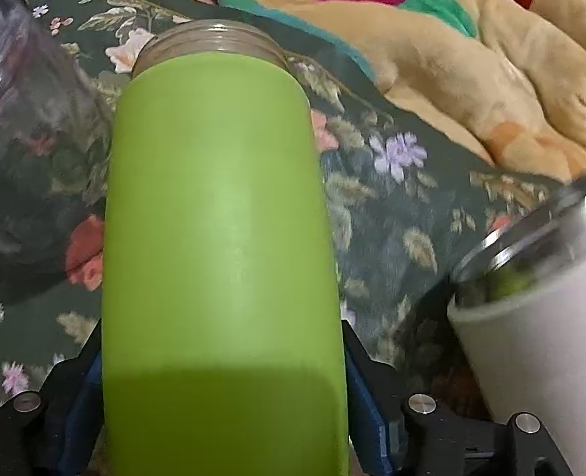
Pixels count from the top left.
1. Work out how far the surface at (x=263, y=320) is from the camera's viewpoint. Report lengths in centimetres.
The surface at (x=263, y=320) sits about 7.7 cm away.
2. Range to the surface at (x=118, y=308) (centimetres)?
I'd estimate 7.9 cm.
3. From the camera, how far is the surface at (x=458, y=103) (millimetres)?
About 302 mm from the camera.
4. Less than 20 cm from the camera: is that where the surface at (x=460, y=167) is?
Yep.
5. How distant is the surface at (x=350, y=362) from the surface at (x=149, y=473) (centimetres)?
Straight line: 5.6 cm.
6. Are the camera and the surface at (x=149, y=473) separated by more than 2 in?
Yep.
